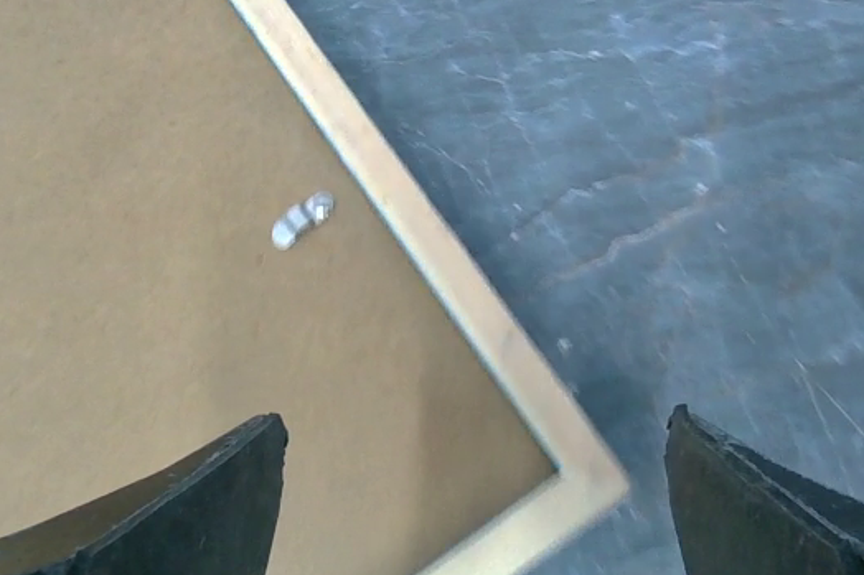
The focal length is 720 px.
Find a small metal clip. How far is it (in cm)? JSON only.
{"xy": [307, 213], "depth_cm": 22.8}
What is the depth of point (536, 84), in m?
0.240
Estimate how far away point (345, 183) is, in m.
0.231
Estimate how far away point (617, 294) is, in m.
0.230
